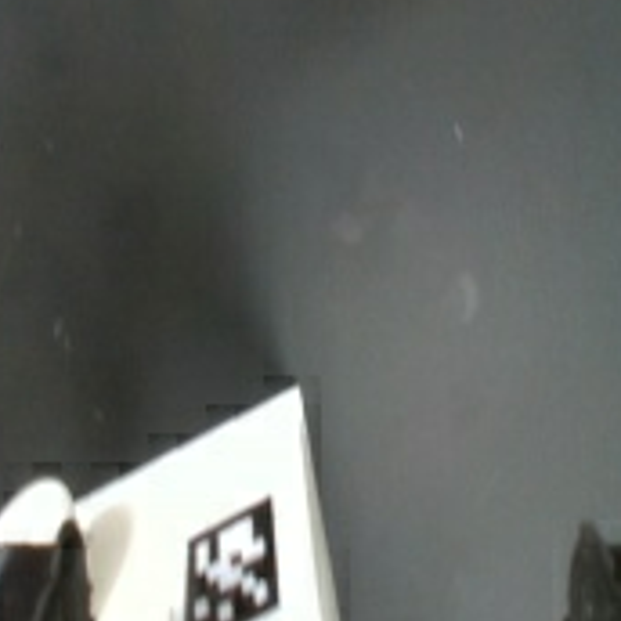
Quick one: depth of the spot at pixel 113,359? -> The depth is 0.139 m.
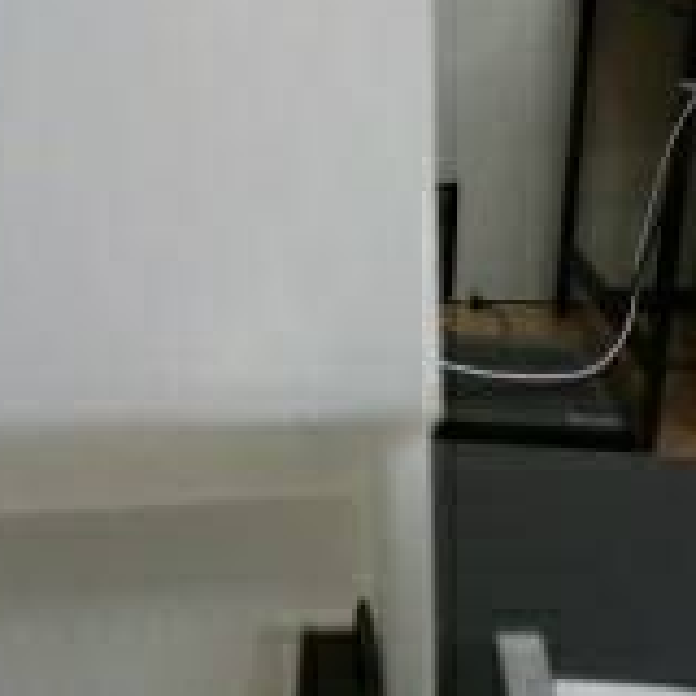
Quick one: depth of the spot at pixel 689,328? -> The depth is 2.644 m.
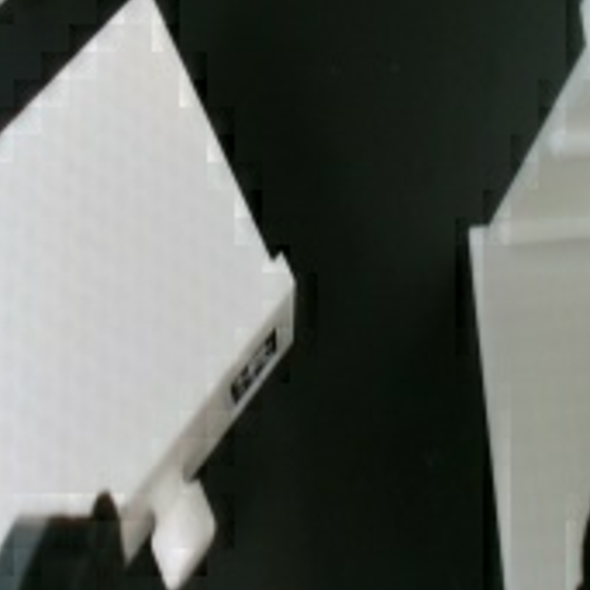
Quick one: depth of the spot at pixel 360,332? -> The depth is 0.222 m.
